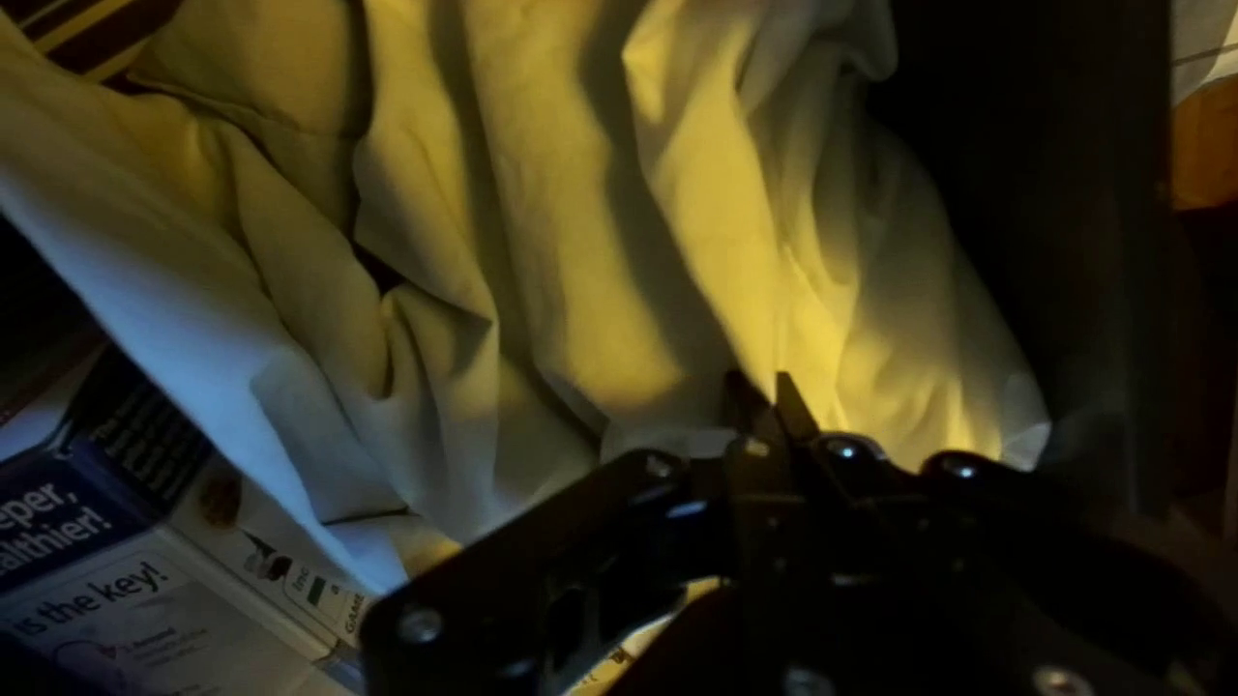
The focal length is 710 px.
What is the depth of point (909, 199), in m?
0.17
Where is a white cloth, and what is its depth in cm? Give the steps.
Location: (625, 187)
Edge pixels: (100, 321), (939, 202)
Apparent size = √((939 − 100)² + (321 − 202)²) = 847 px
Real size ≈ 18.6 cm
Distance from the camera = focal length × real size ÷ apparent size = 710 × 18.6 ÷ 847 = 15.6 cm
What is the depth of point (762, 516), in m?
0.10
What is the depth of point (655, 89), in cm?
15.1
